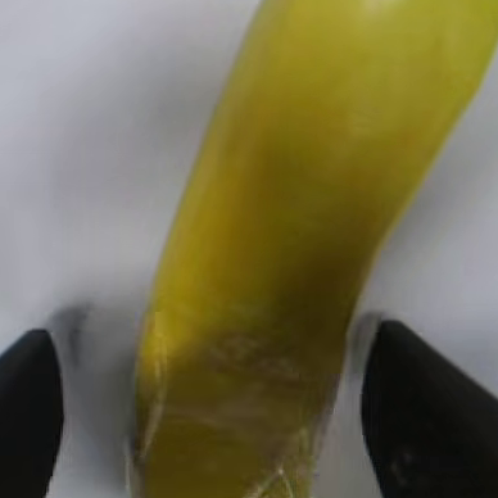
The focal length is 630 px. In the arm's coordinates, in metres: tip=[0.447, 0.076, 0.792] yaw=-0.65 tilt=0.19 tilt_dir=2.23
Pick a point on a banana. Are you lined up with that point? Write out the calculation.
Banana: pixel (320, 271)
Going straight down, the gripper lands at: (215, 373)
Gap right in the picture ~ 0.019 m
Gap up in the picture ~ 0.021 m
Picture right, in the arm's axes = (cos(yaw), sin(yaw)) = (cos(-0.65), sin(-0.65)) = (0.796, -0.605)
Picture up, in the arm's axes = (-sin(yaw), cos(yaw)) = (0.605, 0.796)
Move = gap right * picture right + gap up * picture up = 0.019 * (0.796, -0.605) + 0.021 * (0.605, 0.796) = (0.028, 0.005) m
New position = tip + move = (0.447, 0.076) + (0.028, 0.005) = (0.475, 0.081) m
Distance to move = sqrt(0.028**2 + 0.005**2) = 0.028 m
Lined up (within 0.02 m)? 0.028 >= 0.02, so no
